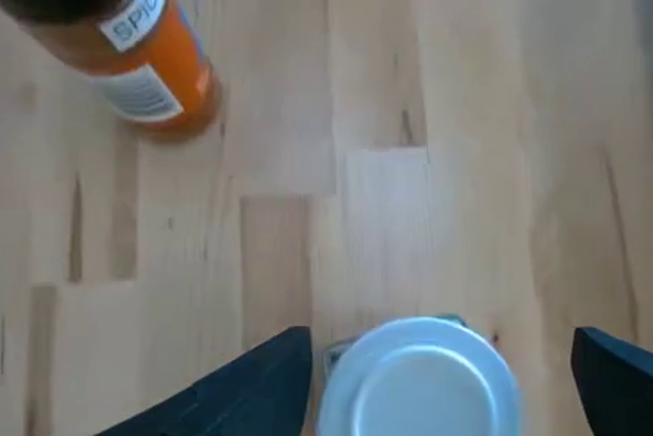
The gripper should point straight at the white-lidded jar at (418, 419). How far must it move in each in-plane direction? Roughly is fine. Left: 7 millimetres; down: 7 millimetres
